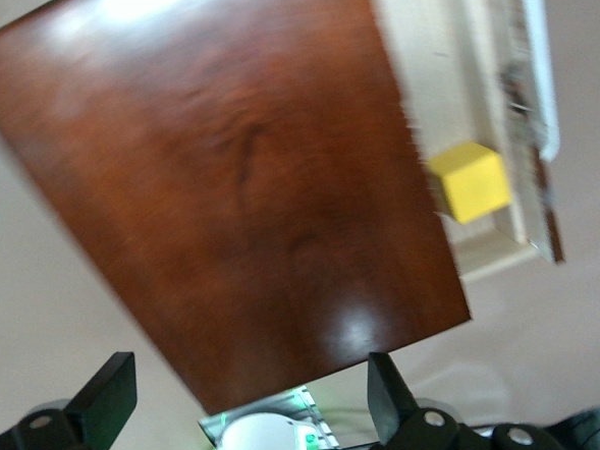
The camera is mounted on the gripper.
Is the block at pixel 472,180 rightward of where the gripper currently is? yes
